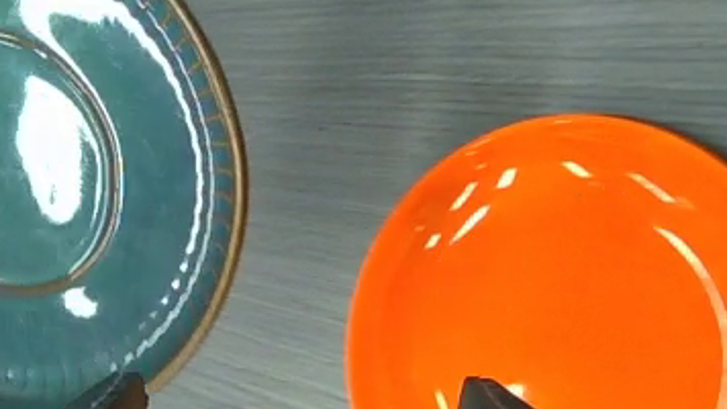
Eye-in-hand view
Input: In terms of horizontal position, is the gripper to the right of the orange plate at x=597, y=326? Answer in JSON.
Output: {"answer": false}
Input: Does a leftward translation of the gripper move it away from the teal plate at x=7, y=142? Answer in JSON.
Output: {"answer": false}
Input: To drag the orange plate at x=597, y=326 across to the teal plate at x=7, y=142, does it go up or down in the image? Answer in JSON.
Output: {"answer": "up"}
